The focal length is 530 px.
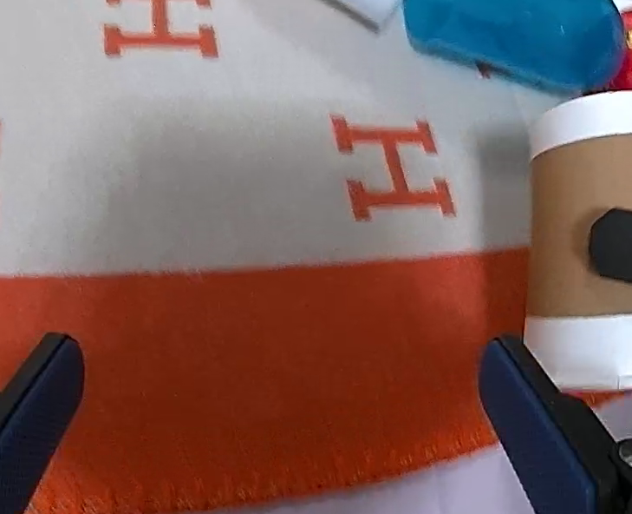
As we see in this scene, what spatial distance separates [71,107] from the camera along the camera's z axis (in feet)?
0.570

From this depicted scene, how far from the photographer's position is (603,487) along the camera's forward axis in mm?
69

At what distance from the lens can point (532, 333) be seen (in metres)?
0.154

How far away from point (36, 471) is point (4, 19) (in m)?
0.178

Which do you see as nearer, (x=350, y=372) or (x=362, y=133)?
(x=350, y=372)

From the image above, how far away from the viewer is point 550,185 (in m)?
0.149

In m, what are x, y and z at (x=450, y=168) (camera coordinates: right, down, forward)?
(0.057, -0.036, 0.218)

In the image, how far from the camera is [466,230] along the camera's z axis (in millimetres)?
211

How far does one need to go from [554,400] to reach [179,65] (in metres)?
0.173

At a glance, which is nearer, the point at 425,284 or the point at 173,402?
the point at 173,402

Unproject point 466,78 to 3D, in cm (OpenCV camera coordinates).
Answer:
(7.3, -8.3, 23.8)

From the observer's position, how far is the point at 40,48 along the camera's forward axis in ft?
0.576

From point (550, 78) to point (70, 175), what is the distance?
8.49 inches

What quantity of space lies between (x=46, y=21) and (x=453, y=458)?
231mm

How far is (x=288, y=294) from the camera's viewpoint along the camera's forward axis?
0.593 feet

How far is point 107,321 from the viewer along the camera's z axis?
15.9 cm

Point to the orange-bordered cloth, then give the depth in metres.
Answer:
[105,318], 0.159 metres

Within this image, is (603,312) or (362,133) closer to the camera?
(603,312)
